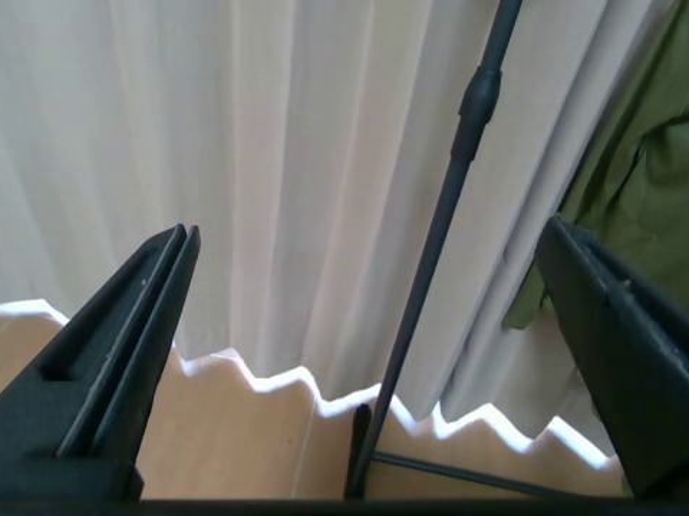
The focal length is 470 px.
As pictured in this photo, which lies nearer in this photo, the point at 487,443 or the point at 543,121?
the point at 543,121

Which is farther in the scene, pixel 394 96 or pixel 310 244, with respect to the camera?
pixel 310 244

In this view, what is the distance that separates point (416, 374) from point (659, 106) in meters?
0.69

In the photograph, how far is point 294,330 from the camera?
3.521ft

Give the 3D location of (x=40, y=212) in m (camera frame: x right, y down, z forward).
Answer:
(-0.630, -0.094, 0.948)

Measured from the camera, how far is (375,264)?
0.87 metres

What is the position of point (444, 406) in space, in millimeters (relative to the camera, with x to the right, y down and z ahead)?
(227, 340, 1080)

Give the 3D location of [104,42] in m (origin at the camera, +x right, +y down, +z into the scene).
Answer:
(-0.369, -0.331, 0.704)

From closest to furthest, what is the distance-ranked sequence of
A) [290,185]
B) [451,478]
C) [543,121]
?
[543,121] < [290,185] < [451,478]

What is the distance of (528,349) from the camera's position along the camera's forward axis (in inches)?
37.55

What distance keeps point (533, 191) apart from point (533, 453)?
672mm

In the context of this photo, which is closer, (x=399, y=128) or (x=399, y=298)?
(x=399, y=128)

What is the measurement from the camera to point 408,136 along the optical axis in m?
0.71

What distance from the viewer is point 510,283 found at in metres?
0.82

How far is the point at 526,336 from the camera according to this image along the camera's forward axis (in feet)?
3.05

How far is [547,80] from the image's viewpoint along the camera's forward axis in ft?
2.08

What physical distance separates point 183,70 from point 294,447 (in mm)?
786

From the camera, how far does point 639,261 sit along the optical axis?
603mm

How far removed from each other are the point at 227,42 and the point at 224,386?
77.6 cm

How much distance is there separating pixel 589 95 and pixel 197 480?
3.177 ft

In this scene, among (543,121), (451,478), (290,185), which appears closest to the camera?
(543,121)

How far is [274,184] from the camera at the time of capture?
0.81 meters

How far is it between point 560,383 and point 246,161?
778 millimetres
